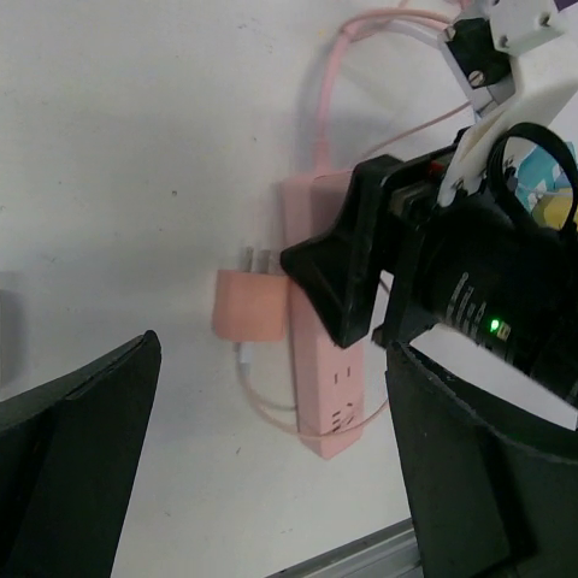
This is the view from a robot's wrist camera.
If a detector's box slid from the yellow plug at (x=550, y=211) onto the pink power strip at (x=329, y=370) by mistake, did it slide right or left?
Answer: left
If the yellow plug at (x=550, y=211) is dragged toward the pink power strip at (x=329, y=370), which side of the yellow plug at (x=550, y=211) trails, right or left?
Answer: right
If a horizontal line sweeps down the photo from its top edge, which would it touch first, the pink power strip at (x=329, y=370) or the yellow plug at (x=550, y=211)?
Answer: the yellow plug
